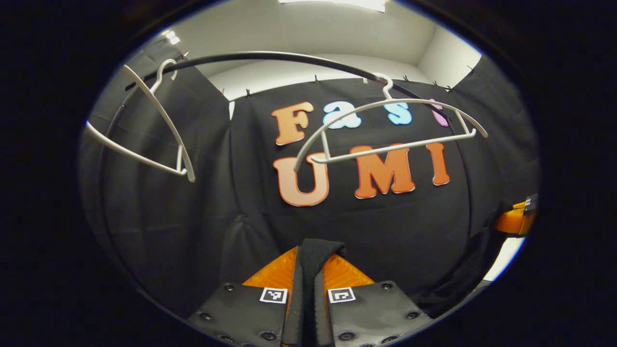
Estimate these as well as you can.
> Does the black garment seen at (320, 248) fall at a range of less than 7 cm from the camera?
No.
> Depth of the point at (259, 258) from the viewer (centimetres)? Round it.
74 cm.
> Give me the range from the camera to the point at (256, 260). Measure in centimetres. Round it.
73 cm.
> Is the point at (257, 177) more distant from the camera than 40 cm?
Yes.
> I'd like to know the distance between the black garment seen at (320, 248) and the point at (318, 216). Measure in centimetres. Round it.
75 cm.
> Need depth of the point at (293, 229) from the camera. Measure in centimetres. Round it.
86 cm.
